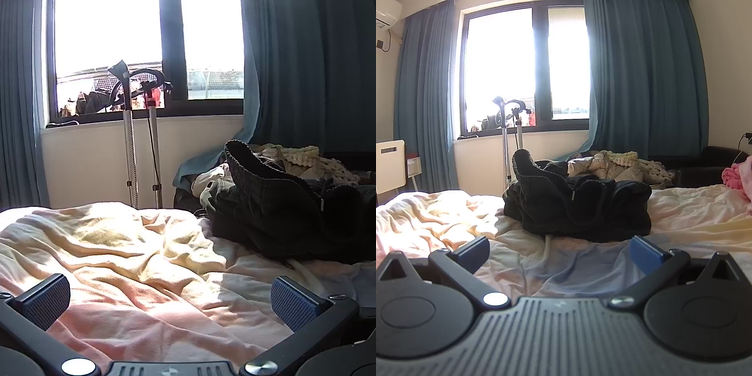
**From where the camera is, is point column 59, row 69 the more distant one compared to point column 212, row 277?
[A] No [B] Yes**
[B]

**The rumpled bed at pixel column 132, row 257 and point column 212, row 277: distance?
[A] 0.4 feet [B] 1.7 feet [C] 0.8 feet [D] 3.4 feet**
[A]

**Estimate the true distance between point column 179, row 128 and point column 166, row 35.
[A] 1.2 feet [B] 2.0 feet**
[B]

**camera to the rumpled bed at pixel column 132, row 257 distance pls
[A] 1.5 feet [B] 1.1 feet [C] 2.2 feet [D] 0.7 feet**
[A]

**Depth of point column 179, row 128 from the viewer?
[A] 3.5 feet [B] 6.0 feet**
[B]

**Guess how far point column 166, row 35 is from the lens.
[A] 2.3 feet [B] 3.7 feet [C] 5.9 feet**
[C]

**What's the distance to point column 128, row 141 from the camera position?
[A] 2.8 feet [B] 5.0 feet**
[B]

